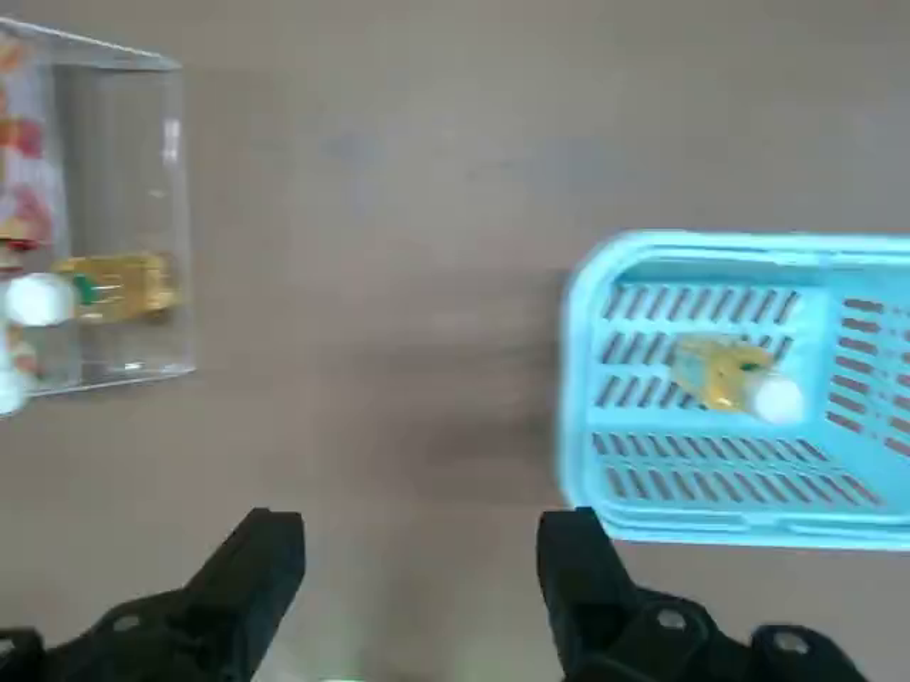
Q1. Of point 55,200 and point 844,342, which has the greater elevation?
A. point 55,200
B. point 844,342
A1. A

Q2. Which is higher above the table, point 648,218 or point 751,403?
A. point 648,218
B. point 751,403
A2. B

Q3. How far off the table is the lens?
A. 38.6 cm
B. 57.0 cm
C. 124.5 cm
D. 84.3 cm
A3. B

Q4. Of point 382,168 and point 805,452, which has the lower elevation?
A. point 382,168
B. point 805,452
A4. A

